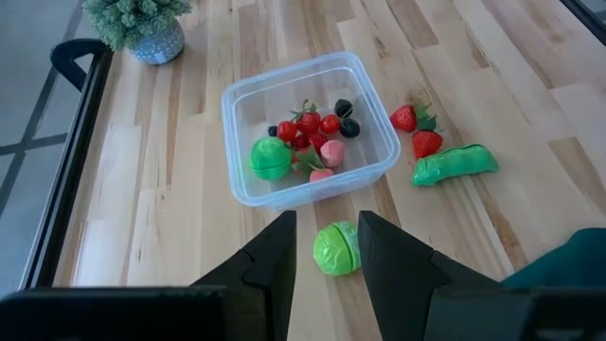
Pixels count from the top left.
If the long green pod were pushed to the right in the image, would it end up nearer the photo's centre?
no
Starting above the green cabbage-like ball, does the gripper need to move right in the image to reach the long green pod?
yes
